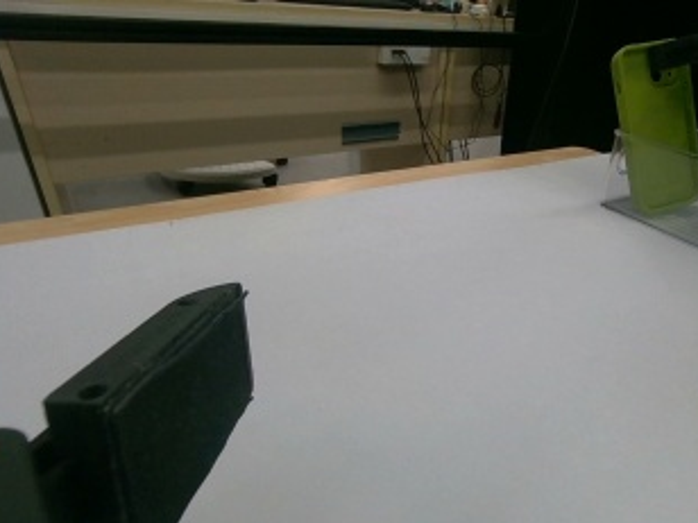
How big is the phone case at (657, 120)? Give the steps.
Actual size ~ 15.5 cm
Opposite edges: (646, 44), (671, 210)
Apparent size = sqrt((671 - 646)**2 + (210 - 44)**2) = 168 px
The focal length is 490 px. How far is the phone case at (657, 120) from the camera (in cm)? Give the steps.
Distance = focal length * actual size / apparent size = 490 * 15.5 / 168 = 45.2 cm
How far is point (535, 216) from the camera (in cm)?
45.1
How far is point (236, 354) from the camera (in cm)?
8.9
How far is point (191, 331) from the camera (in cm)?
7.7
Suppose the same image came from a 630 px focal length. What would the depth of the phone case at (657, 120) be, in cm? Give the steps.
Distance = focal length * actual size / apparent size = 630 * 15.5 / 168 = 58.1 cm
